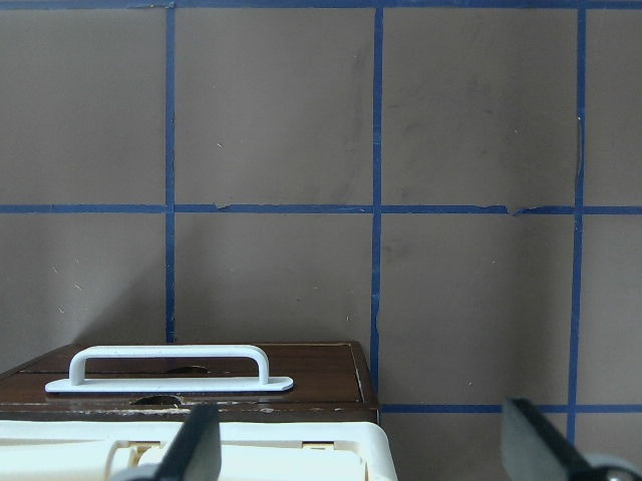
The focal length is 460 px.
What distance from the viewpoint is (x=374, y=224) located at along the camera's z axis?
21.46 inches

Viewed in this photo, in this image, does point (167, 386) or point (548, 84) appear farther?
point (548, 84)

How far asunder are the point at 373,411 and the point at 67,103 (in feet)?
1.59

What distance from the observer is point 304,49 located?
1.769 feet

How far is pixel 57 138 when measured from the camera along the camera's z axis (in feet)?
1.78

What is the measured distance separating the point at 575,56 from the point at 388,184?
0.26 m

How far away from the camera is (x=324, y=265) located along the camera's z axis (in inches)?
21.54

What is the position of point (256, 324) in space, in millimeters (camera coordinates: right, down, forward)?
(-84, 103, 549)

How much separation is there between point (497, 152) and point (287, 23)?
0.942 feet

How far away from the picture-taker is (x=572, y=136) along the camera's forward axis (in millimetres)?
541

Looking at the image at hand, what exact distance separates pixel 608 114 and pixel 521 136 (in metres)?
0.11

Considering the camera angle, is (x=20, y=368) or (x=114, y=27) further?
(x=114, y=27)

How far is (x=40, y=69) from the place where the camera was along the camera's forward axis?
54.0 cm

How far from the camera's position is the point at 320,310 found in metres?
0.55

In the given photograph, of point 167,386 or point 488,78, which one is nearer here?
point 167,386

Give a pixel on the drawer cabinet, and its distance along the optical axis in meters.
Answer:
[300,375], 0.426 meters

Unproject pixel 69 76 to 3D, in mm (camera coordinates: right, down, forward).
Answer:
(-301, -189, 541)

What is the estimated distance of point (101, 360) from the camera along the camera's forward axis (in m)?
0.46
